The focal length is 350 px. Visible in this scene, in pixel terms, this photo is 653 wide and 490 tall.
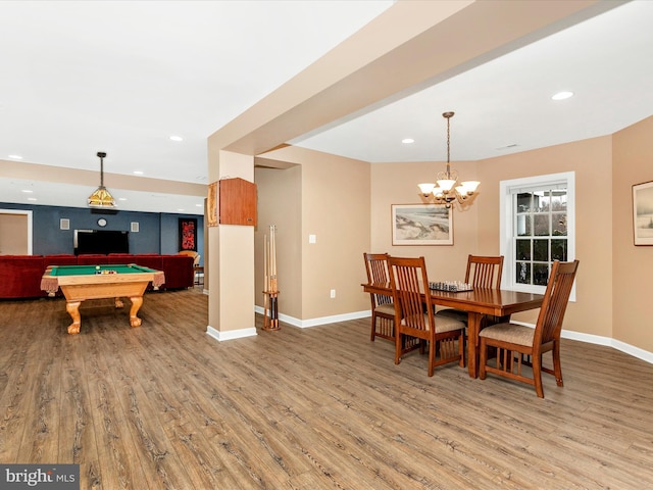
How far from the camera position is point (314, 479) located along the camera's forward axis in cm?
173

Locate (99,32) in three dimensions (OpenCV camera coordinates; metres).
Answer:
(-1.43, -1.34, 2.23)

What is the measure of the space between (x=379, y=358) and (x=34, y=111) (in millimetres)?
4279

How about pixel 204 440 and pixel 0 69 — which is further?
pixel 0 69

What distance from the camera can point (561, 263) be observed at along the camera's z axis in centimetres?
255

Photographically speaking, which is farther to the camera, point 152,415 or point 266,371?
point 266,371

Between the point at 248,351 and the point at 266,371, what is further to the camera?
the point at 248,351

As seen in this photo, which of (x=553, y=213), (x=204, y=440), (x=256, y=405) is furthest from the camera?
(x=553, y=213)

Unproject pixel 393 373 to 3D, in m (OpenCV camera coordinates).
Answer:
(0.59, 1.14, 3.15)

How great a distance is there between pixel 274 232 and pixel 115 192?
579 centimetres

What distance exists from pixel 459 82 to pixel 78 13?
263cm

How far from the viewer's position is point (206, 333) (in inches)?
179

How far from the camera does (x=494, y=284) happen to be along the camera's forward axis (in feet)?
14.1

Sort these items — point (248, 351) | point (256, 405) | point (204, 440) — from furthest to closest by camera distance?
point (248, 351)
point (256, 405)
point (204, 440)

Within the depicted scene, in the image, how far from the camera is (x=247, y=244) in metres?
4.40

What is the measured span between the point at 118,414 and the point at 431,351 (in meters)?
2.41

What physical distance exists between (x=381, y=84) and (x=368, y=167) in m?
3.21

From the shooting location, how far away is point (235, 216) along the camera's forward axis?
425cm

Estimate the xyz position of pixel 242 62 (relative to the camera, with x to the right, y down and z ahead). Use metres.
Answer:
(-0.62, -1.34, 2.60)

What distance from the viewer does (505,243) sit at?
510cm

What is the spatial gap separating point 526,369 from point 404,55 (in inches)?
114

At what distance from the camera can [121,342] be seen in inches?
162

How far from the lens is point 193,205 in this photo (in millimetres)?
11156
